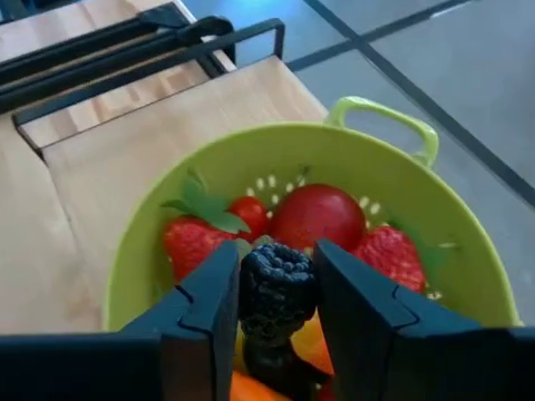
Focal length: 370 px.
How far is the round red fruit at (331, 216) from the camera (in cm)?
16.9
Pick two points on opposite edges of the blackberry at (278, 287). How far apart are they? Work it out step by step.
Actual span ≈ 2.9 cm
Endpoints: (276, 346), (280, 244)
Apparent span = √((280 − 276)² + (346 − 244)²) = 102 px
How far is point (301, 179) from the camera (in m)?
0.187
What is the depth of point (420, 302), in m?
0.070
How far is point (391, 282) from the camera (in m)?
0.078
